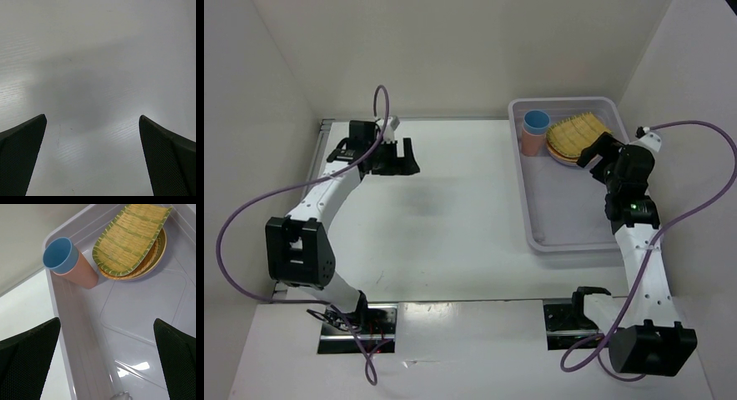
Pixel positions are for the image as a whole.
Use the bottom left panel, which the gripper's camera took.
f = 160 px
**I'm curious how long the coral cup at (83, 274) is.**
16.3 centimetres.

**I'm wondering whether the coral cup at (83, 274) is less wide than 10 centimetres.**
Yes.

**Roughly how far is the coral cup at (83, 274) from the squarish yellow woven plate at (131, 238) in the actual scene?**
16.6 centimetres.

